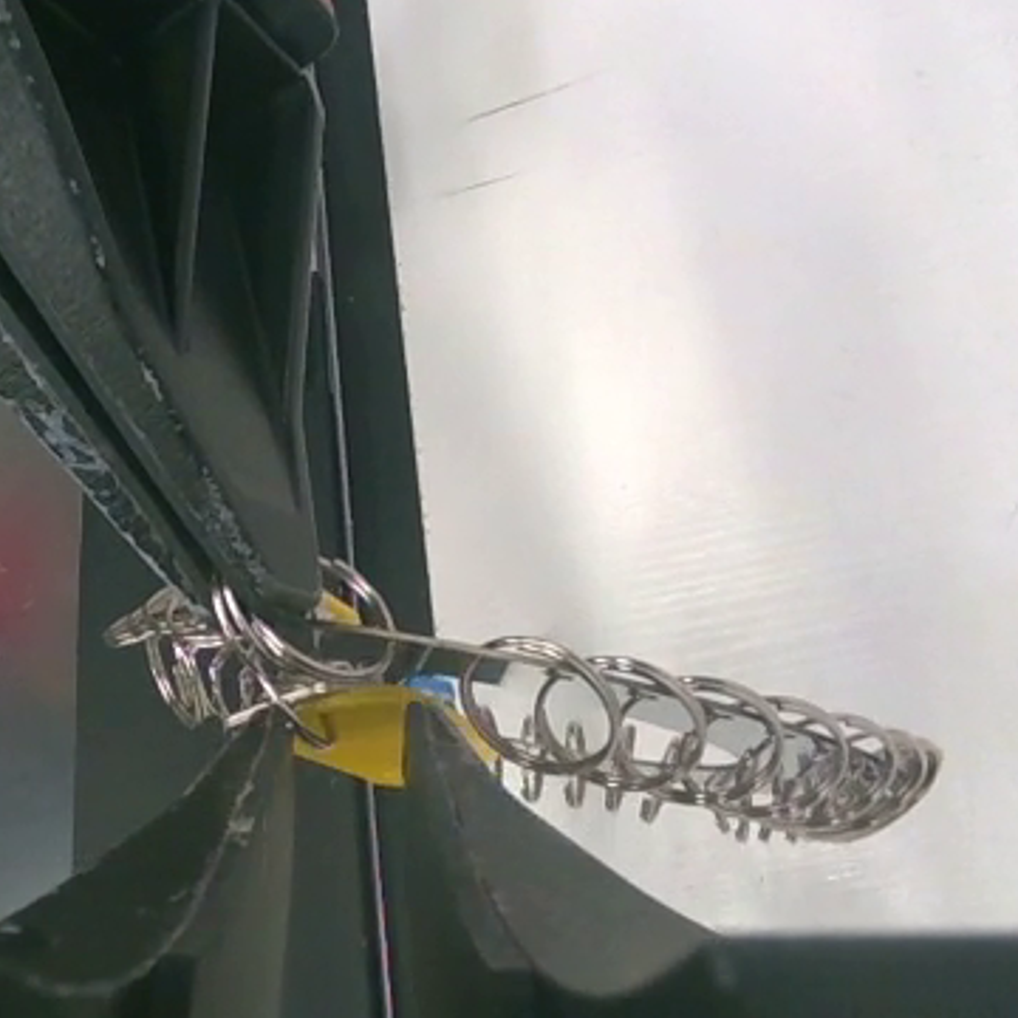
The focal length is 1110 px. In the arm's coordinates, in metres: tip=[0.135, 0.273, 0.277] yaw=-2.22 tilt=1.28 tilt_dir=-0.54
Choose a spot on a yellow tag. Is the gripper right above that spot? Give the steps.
Yellow tag: at (369, 711)
Going straight down, the gripper lands at: (385, 762)
Offset right in the image: about -0.001 m
Offset up in the image: about 0.006 m
Image right, in the arm's axes = (cos(yaw), sin(yaw)) = (cos(-2.22), sin(-2.22)) = (-0.605, -0.797)
Image up, in the arm's axes = (-sin(yaw), cos(yaw)) = (0.797, -0.605)
Move = offset right * image right + offset up * image up = -0.001 * (-0.605, -0.797) + 0.006 * (0.797, -0.605) = (0.005, -0.003) m
Goal = tip + move = (0.135, 0.273) + (0.005, -0.003) = (0.140, 0.270) m
Distance to move = sqrt(0.005^2 + (-0.003)^2) = 0.006 m
Lined up (within 0.02 m)? 0.006 < 0.02, so yes
